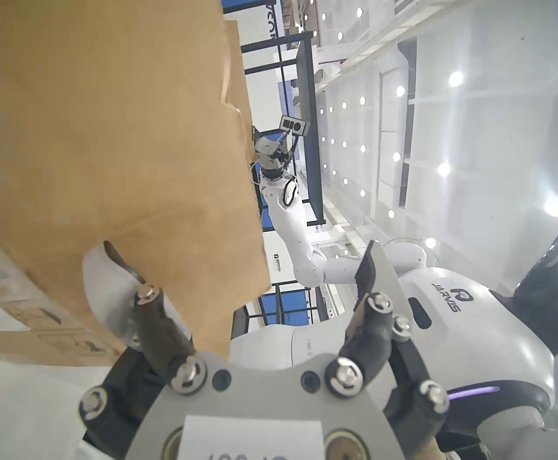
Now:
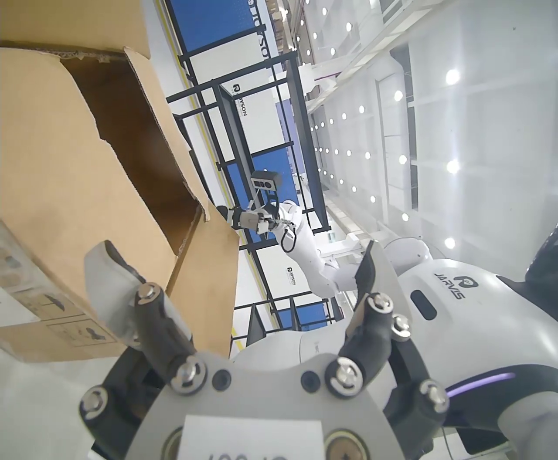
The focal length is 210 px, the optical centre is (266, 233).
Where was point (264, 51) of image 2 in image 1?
[270, 26]
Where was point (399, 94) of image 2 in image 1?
[401, 89]
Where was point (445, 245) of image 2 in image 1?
[426, 244]
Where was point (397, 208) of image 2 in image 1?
[385, 204]
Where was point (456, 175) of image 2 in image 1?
[446, 178]
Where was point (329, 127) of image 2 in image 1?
[328, 115]
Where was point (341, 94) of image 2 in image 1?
[344, 82]
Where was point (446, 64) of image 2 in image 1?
[451, 65]
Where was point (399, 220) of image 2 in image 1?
[385, 216]
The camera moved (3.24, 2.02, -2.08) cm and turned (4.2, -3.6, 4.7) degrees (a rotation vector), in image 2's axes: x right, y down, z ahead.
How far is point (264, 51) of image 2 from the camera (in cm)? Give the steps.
In image 1: (270, 26)
Lens distortion: too large to triangulate
Estimated depth ≈ 240.4 cm
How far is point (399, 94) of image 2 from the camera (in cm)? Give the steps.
In image 1: (401, 89)
Lens distortion: too large to triangulate
Estimated depth ≈ 422.5 cm
